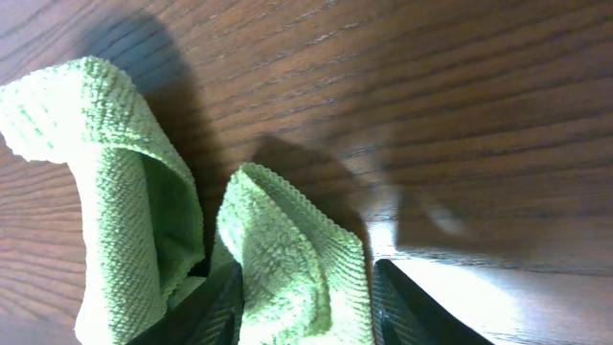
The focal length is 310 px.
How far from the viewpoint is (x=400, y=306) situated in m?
0.070

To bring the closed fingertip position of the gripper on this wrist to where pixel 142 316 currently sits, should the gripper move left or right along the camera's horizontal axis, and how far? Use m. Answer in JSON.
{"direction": "left", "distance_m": 0.057}

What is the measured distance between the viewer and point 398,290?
7.2 centimetres

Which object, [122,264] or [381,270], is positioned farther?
[122,264]

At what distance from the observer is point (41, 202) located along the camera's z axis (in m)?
0.220

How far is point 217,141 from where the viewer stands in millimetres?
130

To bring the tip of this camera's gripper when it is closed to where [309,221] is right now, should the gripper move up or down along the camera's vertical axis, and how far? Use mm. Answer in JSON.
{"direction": "up", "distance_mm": 18}

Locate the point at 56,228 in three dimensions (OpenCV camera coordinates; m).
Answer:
(-0.175, 0.041, 0.219)

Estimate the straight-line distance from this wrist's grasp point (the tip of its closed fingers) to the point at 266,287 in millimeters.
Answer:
11

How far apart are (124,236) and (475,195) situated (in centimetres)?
11.8

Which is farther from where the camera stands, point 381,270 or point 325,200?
point 325,200

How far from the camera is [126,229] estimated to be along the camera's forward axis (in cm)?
11.2

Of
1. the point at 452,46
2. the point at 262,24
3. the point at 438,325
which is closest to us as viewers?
the point at 438,325

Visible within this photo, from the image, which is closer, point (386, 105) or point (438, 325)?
point (438, 325)

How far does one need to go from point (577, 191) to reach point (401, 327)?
57 mm

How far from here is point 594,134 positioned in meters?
0.075

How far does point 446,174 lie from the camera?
0.303 ft

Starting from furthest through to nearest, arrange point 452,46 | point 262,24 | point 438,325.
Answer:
point 262,24, point 452,46, point 438,325

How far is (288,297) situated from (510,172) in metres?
0.073

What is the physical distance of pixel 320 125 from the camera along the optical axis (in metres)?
0.107

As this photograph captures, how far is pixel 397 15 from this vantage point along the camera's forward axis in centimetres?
8.8

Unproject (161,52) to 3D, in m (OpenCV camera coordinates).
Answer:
(-0.061, -0.051, 0.132)

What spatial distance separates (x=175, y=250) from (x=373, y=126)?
105mm

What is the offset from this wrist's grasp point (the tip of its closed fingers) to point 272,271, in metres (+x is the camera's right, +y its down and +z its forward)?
(-0.009, -0.004, 0.002)

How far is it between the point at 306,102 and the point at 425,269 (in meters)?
0.069

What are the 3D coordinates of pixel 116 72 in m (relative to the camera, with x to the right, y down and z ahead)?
(-0.072, -0.038, 0.118)
